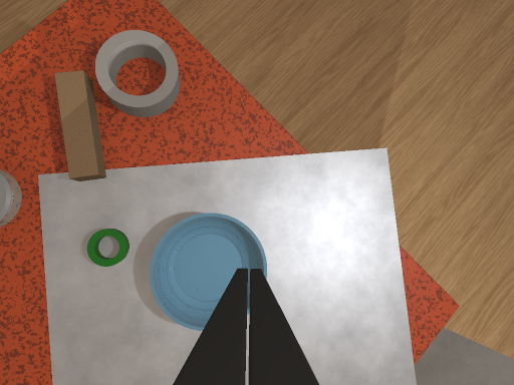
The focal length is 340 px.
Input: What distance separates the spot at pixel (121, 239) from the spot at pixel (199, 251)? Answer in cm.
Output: 10.7 cm
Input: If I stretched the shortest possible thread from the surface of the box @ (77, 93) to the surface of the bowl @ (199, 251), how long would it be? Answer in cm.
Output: 11.7 cm
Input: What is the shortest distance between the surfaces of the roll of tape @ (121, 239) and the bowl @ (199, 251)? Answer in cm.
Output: 4.2 cm
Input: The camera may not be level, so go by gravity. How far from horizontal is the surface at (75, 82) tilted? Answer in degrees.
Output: 0 degrees
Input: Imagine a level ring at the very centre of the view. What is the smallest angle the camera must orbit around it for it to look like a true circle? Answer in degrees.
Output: 10 degrees
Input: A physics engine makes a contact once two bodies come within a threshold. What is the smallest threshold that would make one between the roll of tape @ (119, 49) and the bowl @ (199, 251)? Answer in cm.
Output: 15.9 cm
